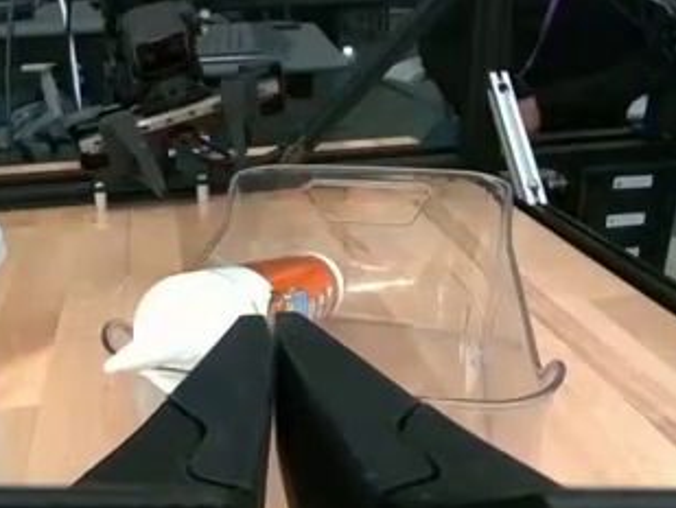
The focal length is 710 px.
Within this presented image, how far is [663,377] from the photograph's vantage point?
44.9cm

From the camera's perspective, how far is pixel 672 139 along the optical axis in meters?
0.82

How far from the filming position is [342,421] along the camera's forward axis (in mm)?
73

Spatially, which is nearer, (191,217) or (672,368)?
(672,368)

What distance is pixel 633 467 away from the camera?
1.227 ft

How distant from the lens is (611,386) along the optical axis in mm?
439

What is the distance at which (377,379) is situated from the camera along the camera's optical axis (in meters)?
0.08

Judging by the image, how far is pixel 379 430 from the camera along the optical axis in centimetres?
7.0

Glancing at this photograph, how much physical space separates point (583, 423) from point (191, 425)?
37.1 centimetres

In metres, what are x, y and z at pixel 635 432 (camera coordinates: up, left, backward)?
(-0.091, -0.149, -0.400)

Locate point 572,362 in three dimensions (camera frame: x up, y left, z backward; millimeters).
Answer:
(-65, -138, -463)

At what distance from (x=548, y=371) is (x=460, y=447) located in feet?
1.31

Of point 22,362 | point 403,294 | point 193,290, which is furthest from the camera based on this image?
point 403,294

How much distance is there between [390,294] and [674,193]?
0.45 m

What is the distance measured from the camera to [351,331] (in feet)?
1.59

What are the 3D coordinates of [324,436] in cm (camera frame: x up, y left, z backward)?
(-1.9, 0.2, -7.6)

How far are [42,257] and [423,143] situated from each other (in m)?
0.47

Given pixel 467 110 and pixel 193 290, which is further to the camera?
pixel 467 110

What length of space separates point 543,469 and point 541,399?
4.7cm

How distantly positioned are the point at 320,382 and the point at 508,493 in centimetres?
2.7

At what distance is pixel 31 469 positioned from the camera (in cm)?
34.0

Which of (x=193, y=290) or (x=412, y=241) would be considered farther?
(x=412, y=241)

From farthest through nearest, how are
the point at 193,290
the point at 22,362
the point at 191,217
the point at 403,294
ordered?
the point at 191,217
the point at 403,294
the point at 22,362
the point at 193,290
